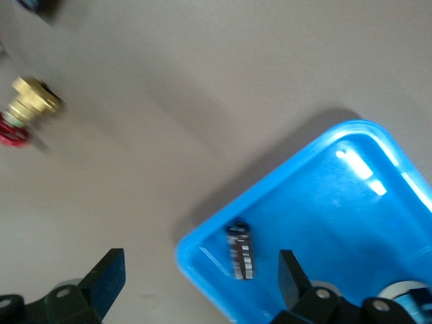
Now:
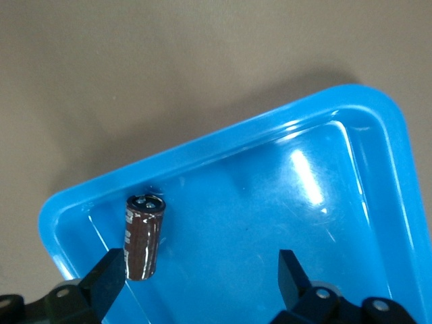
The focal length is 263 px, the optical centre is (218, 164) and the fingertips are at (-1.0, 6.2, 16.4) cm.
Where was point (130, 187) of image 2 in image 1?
[224, 222]
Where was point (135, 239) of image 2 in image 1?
[240, 254]
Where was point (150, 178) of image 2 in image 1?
[236, 213]
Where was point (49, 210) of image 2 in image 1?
[179, 250]
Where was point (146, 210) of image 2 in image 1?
[240, 233]
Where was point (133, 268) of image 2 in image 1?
[244, 272]
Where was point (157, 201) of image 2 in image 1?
[245, 225]
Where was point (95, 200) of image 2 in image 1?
[205, 236]
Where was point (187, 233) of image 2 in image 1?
[270, 240]
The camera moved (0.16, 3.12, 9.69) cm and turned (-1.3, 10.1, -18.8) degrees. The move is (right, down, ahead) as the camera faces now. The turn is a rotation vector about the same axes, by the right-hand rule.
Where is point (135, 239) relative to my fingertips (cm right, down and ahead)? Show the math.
Match in image 1: (240, 254)
Lens distortion: small
With the camera's turn undone = (240, 254) rotated by (1.3, -10.1, 18.8) degrees = (165, 243)
Shift in x = 165 - 135 = 30 px
Pixels from centre = 165 - 218 = -53 px
Depth = (focal length * move right - pixels from centre * move ahead) / shift = (263 * 0.16 - (-53) * 9.69) / 30 = (42.08 - (-513.57)) / 30 = 555.65 / 30 = 18.5 cm
Right of the camera = (x - centre x) * depth / focal length = (135 - 218) * 18.5 / 263 = -5.8 cm
Down from the camera = (y - centre y) * depth / focal length = (239 - 164) * 18.5 / 263 = 5.3 cm
Offset = (right, down, depth) - fingertips = (-5.8, 5.3, 18.5) - (-1.0, 6.2, 16.4) = (-4.8, -0.9, 2.1) cm
Between the fingers? no
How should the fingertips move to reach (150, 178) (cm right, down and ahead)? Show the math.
Match in image 1: (236, 213)
Lens distortion: small
With the camera's turn undone = (236, 213) rotated by (1.3, -10.1, 18.8) degrees = (174, 203)
Shift in y = 203 - 178 = 25 px
Pixels from centre = 203 - 164 = 39 px
Depth = (focal length * move down - pixels from centre * move ahead) / shift = (263 * 3.12 - 39 * 9.69) / 25 = (820.56 - 377.91) / 25 = 442.65 / 25 = 17.7 cm
Right of the camera = (x - centre x) * depth / focal length = (150 - 218) * 17.7 / 263 = -4.6 cm
Down from the camera = (y - centre y) * depth / focal length = (178 - 164) * 17.7 / 263 = 0.9 cm
Offset = (right, down, depth) - fingertips = (-4.6, 0.9, 17.7) - (-1.0, 6.2, 16.4) = (-3.6, -5.3, 1.3) cm
Between the fingers? no
